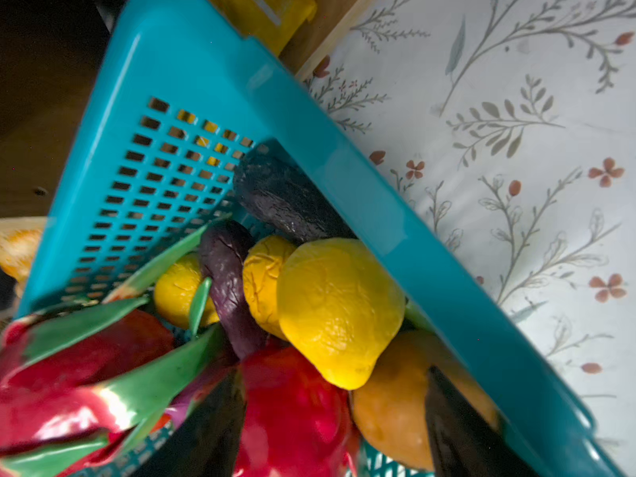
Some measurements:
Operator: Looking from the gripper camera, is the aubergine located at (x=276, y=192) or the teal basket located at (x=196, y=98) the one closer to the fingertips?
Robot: the aubergine
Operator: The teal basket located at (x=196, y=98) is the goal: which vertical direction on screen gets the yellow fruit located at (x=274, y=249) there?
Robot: up
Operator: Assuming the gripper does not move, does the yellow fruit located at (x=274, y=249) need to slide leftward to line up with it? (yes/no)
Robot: no
